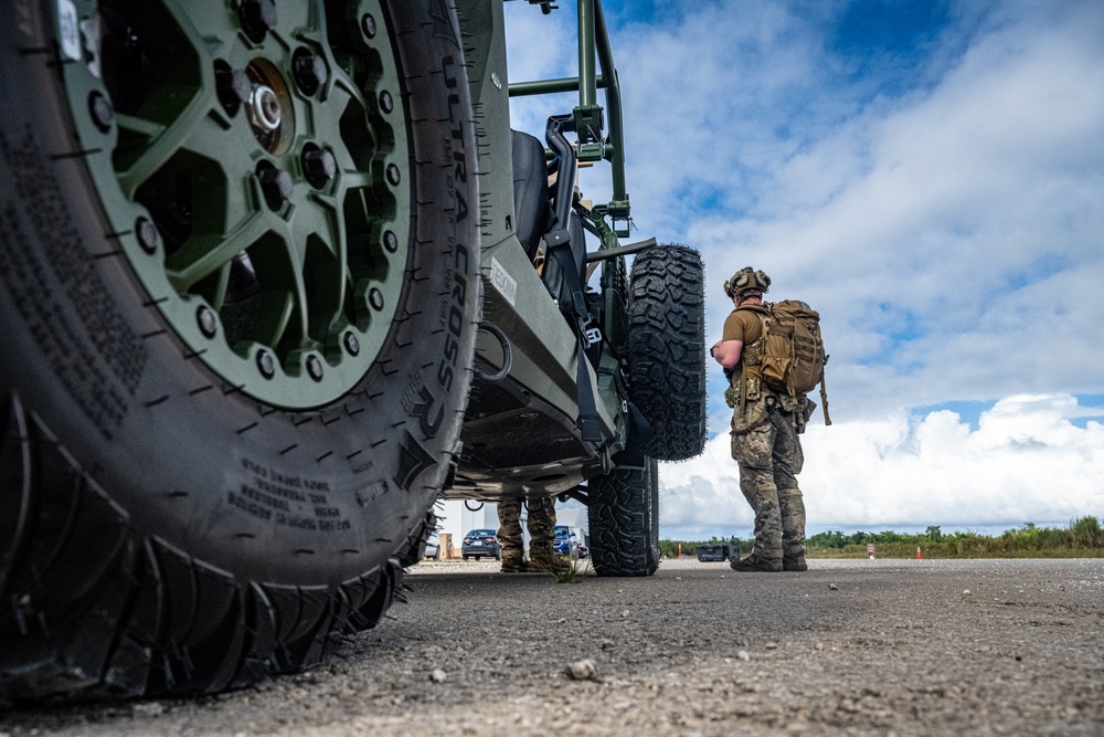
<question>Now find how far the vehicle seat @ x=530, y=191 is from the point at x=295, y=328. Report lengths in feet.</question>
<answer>Approximately 5.4 ft</answer>
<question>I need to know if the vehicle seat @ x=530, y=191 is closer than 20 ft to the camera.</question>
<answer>Yes</answer>
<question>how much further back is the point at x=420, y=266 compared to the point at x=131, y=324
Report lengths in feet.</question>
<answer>Approximately 1.5 ft</answer>
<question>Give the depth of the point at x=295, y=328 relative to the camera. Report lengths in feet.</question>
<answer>Approximately 10.4 ft</answer>
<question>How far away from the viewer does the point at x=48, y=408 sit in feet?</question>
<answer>Approximately 9.2 ft</answer>
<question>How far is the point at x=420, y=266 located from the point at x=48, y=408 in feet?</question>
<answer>Approximately 3.3 ft</answer>
